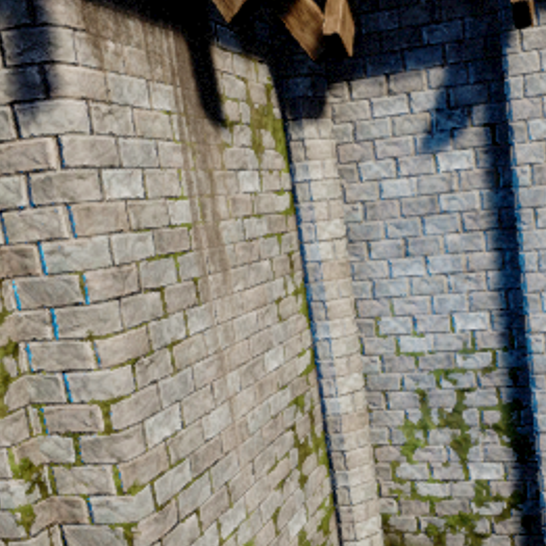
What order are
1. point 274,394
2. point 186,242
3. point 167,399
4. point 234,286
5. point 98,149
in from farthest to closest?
point 274,394
point 234,286
point 186,242
point 167,399
point 98,149

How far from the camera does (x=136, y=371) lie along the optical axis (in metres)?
4.20

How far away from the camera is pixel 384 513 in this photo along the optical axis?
6.70m

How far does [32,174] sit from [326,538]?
14.2 feet

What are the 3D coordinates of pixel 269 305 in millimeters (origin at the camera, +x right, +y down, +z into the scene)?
(21, 280, 5794)

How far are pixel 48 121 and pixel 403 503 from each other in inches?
189

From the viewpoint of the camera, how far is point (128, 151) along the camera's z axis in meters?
4.32

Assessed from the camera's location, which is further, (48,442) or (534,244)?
(534,244)

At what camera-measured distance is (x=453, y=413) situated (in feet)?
20.4

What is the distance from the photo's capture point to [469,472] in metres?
6.24

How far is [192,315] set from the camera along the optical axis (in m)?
4.77

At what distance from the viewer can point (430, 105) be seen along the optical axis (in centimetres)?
593

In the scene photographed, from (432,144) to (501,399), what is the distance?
2.47 metres

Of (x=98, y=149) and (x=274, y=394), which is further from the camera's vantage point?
(x=274, y=394)

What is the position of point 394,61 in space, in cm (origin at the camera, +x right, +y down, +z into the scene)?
(114, -192, 602)

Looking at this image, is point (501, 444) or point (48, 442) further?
point (501, 444)

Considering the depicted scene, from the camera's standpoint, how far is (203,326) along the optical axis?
4873 mm

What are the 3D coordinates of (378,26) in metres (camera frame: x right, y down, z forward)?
(0.99, -2.24, 6.05)

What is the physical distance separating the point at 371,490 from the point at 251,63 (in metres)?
4.18

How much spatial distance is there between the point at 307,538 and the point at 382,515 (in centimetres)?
103

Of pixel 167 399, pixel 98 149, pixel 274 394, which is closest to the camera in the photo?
pixel 98 149

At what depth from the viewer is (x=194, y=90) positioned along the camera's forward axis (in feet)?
16.5

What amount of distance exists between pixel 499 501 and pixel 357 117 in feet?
12.9
